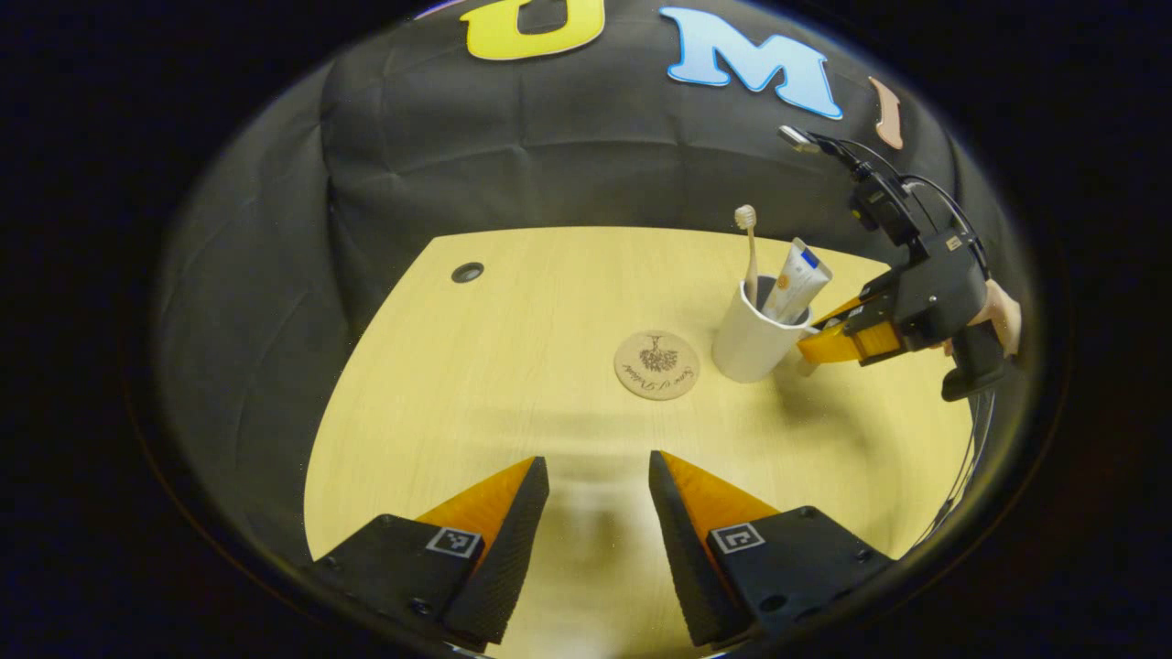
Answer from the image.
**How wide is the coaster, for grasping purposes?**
105 millimetres.

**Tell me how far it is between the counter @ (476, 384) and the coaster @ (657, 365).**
222 millimetres.

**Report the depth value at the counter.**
337 millimetres.

